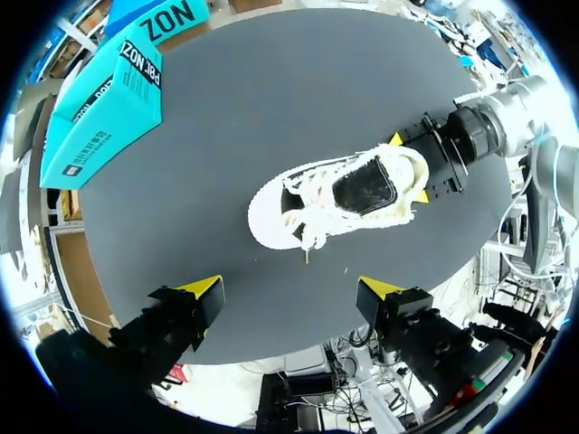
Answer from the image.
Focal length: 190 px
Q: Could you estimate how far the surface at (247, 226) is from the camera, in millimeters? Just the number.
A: 267
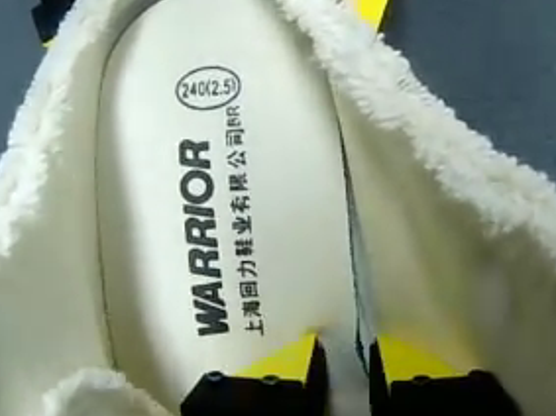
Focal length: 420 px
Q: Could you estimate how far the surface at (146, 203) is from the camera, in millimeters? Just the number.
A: 102
